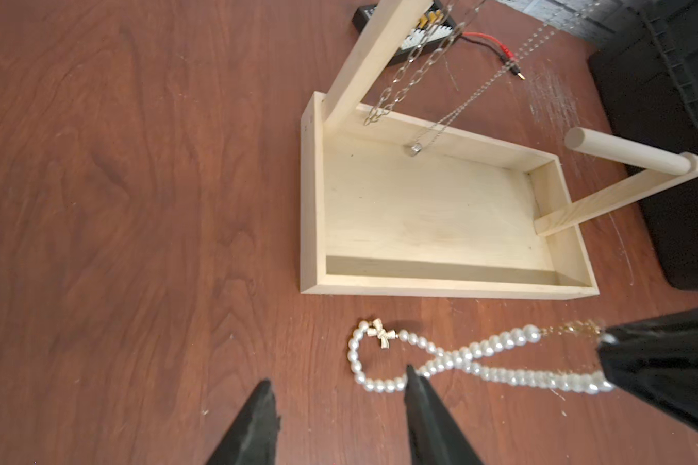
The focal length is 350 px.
the jewelry display stand @ (x=458, y=220) left or right of hand	Right.
the jewelry display stand @ (x=458, y=220) approach depth from the fingertips	0.238 meters.
